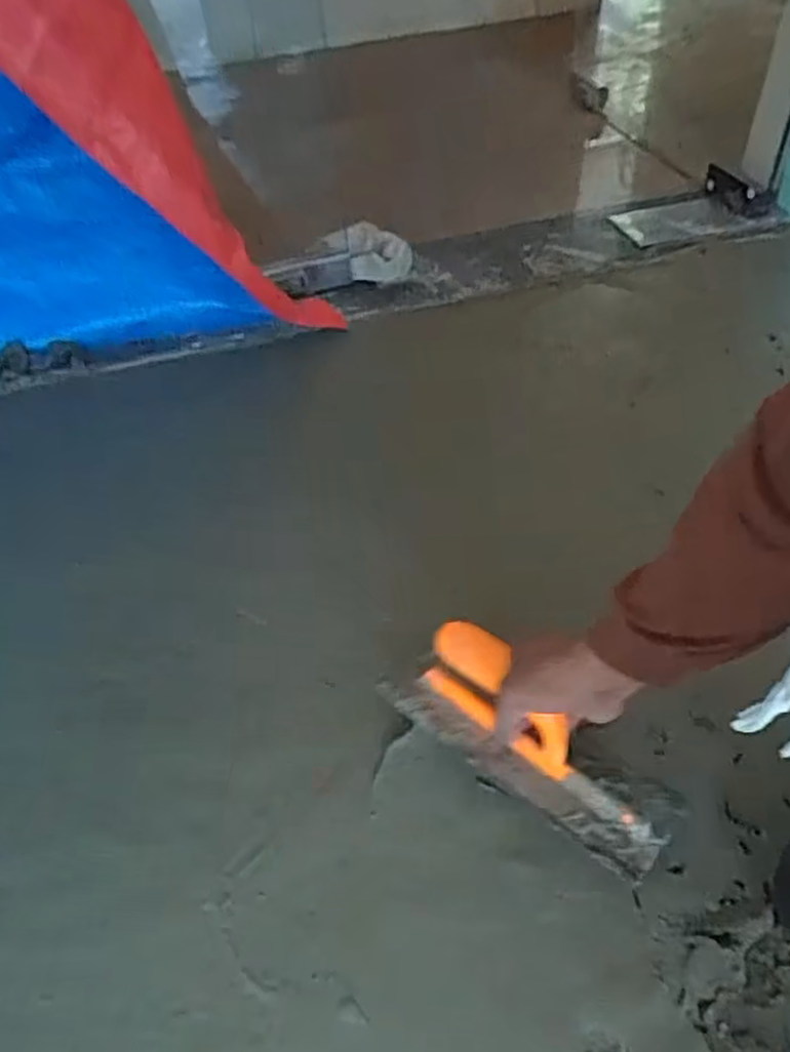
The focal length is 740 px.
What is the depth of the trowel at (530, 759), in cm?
62.9
